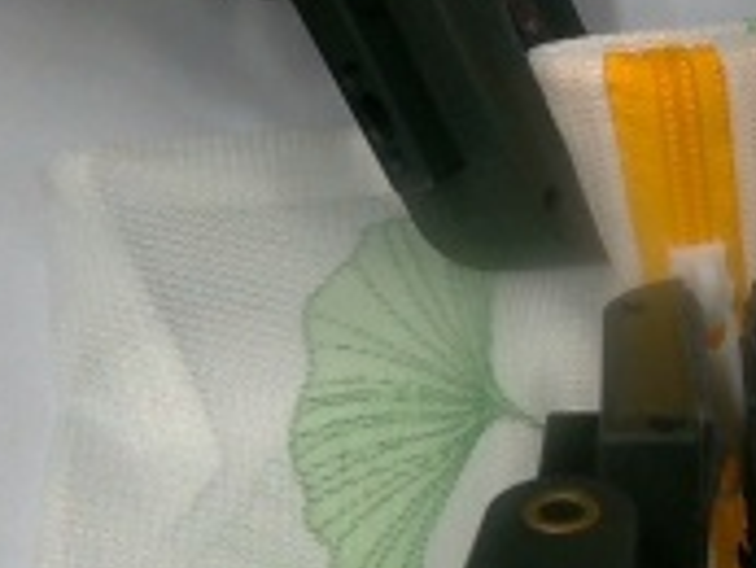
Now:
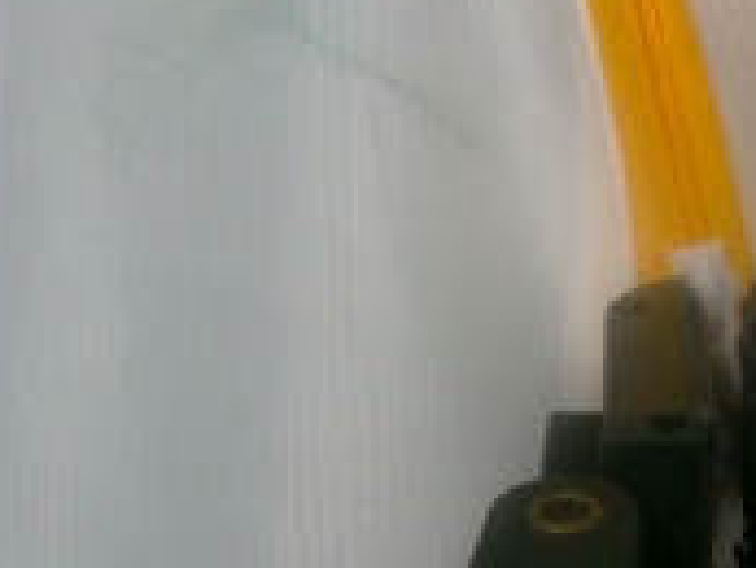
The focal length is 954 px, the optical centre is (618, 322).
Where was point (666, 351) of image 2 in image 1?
on the gripper
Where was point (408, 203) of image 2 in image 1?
out of view
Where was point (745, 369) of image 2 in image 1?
on the gripper
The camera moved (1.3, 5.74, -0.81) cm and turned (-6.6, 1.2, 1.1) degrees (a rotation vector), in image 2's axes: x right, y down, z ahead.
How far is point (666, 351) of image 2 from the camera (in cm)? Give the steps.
In image 1: it moves with the camera, so can't triangulate
Depth ≈ 8.5 cm
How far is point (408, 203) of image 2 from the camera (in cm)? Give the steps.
In image 1: out of view, so can't triangulate
Depth ≈ 10.5 cm
